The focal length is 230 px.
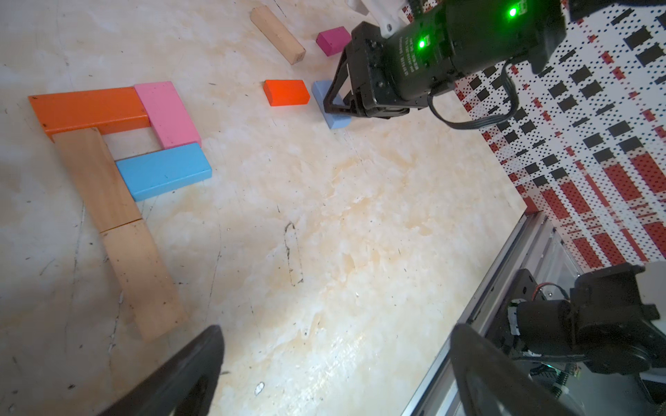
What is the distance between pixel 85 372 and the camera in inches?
5.56

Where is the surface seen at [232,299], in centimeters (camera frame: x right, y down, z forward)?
(-8.5, 7.1, 19.0)

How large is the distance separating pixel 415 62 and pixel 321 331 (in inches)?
9.13

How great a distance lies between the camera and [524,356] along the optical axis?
0.956 ft

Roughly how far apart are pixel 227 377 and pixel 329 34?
16.08 inches

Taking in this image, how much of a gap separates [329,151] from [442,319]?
23.6 centimetres

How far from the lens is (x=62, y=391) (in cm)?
13.5

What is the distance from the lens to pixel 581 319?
24.1 centimetres

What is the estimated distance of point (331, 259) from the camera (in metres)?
0.243

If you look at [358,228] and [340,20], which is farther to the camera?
[340,20]

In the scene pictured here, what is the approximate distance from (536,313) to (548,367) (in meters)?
0.106

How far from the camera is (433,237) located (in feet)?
1.073

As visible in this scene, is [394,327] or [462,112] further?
[462,112]

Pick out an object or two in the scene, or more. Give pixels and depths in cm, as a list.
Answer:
- light pink brick [168, 113]: 20.1 cm
- sky-blue brick [163, 171]: 18.5 cm
- long orange painted brick [89, 108]: 17.6 cm

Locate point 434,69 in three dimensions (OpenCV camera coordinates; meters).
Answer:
(0.077, -0.100, 0.183)

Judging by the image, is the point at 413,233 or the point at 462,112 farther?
the point at 462,112

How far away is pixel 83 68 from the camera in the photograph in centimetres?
19.6

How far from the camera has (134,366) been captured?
15.1 centimetres
